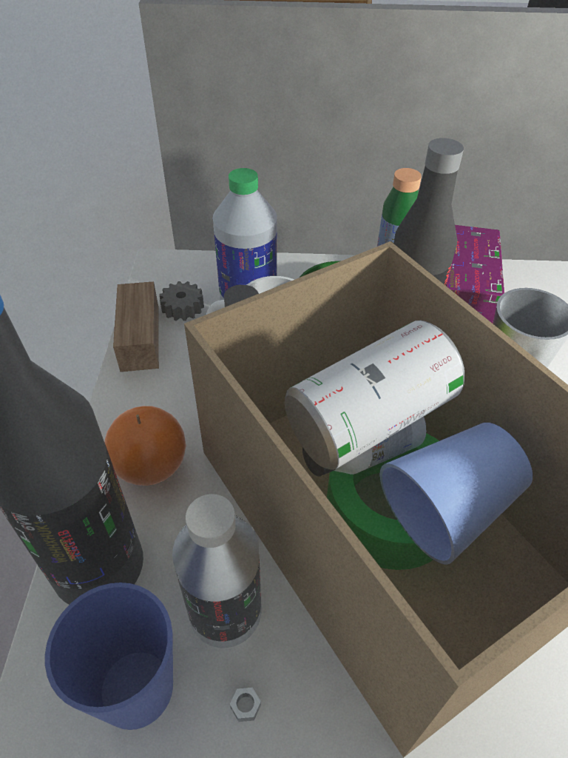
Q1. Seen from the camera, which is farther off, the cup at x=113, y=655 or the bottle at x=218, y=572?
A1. The cup is the farther one.

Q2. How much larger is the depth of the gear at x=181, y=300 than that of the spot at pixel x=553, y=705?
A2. Close to 0.264 m.

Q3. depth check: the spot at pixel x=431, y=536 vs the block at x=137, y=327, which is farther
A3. I'd go with the block at x=137, y=327.

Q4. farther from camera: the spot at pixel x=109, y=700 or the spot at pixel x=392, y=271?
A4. Probably the spot at pixel x=392, y=271.

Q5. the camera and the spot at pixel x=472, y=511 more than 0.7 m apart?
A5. no

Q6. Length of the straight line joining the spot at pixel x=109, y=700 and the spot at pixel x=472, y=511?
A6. About 0.292 m apart.

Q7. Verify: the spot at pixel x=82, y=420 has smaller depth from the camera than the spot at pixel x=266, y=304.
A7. yes

